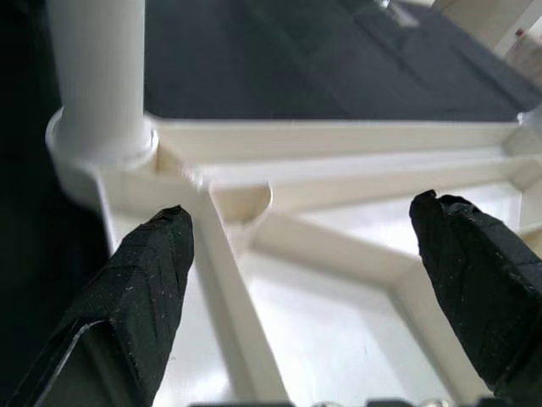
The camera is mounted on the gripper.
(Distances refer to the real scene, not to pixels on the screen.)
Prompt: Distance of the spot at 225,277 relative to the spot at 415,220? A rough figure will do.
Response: That's roughly 8 cm.

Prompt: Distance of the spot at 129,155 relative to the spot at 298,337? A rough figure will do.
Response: That's roughly 12 cm.

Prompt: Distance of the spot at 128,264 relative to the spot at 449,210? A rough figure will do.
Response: That's roughly 8 cm.

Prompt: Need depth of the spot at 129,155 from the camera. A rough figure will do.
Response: Close to 17 cm.

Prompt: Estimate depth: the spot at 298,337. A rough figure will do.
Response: 16 cm.

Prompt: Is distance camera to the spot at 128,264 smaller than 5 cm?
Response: no

